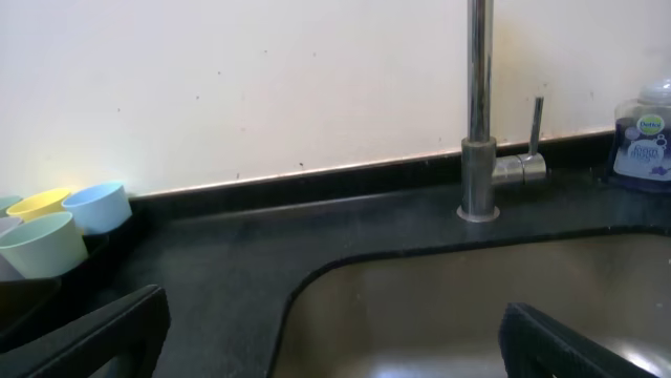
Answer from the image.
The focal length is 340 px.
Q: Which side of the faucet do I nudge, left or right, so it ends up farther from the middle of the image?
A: left
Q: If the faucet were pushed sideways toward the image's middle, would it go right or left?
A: left
